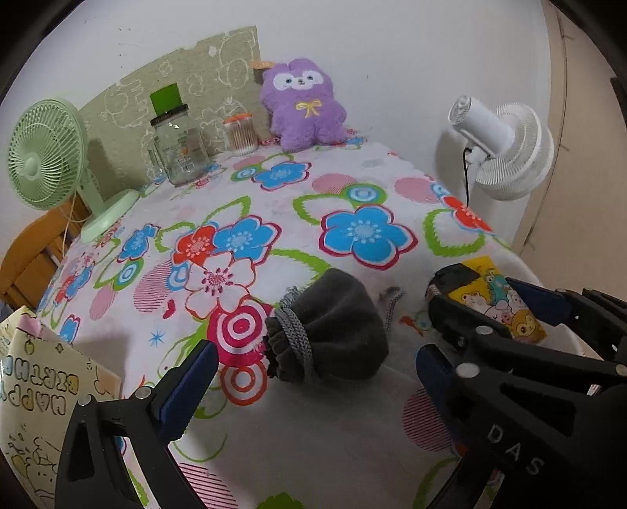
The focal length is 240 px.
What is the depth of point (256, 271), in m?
0.185
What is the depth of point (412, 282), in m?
0.158
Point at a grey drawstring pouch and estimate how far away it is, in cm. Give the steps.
Position in the image: (333, 333)
Edges: (267, 330), (382, 321)
Apparent span = √((382 − 267)² + (330 − 321)²) = 115 px
Physical span ≈ 5.3 cm
Depth = focal length × physical span / apparent span = 240 × 5.3 / 115 = 11.1 cm
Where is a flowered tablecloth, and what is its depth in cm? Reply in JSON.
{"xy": [274, 195], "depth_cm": 26.8}
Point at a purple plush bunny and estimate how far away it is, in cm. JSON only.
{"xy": [304, 104], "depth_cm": 33.1}
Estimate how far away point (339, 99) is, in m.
0.441
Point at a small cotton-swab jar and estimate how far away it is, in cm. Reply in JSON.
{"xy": [240, 134], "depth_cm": 38.4}
